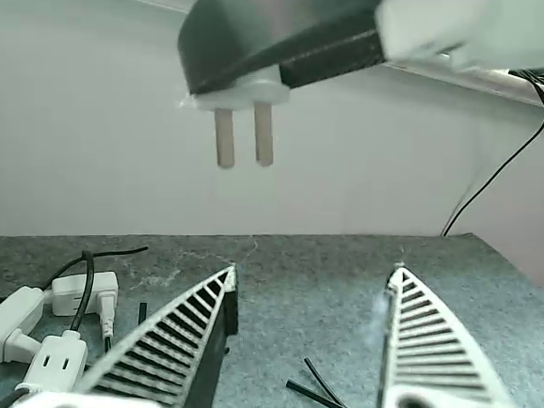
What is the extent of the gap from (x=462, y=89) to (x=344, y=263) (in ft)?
0.947

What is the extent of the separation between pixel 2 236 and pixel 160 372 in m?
0.416

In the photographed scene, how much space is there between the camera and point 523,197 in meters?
0.780

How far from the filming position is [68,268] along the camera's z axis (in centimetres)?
39.7

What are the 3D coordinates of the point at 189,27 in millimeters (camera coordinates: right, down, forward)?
(-18, -39, 94)

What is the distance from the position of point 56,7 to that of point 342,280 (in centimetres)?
39.7

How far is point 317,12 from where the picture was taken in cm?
8.2

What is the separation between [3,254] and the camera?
399mm

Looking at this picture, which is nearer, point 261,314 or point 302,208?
point 261,314

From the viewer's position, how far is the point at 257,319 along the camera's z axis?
1.339 feet

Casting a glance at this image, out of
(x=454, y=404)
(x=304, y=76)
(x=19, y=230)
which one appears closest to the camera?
(x=454, y=404)

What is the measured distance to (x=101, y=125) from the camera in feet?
1.345

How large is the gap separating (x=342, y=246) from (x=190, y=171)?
24.0 cm

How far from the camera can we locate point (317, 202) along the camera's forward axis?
579mm

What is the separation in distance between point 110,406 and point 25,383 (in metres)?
0.235

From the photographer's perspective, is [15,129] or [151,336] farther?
[15,129]

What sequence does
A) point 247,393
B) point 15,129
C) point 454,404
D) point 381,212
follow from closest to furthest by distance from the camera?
point 454,404, point 247,393, point 15,129, point 381,212

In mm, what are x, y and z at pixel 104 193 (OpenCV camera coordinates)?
(-177, -11, 445)

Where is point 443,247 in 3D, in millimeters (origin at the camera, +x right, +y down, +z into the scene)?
(268, 69, 671)

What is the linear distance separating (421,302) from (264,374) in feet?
0.898

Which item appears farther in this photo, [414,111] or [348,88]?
[414,111]

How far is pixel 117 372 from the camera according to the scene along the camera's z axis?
0.084 metres

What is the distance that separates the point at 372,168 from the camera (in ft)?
1.938
